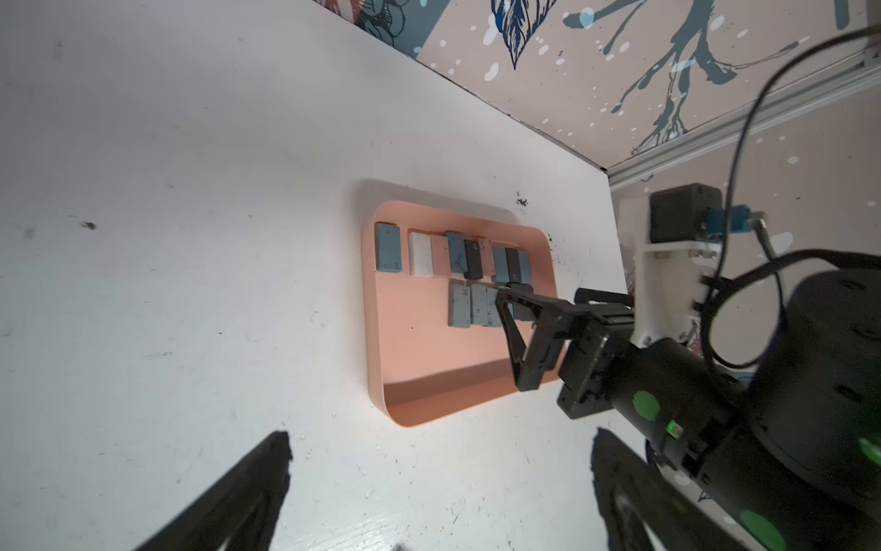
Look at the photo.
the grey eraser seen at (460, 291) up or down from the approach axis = Down.
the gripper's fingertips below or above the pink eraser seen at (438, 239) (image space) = Below.
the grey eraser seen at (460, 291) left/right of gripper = Right.
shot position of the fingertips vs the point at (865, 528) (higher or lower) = Higher.
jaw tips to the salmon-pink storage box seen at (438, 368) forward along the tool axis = 0.19 meters.
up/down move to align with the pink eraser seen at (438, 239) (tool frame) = Down: 0.04 meters.
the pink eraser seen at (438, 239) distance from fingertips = 0.27 meters.
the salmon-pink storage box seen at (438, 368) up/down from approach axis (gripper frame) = Down: 0.15 meters.
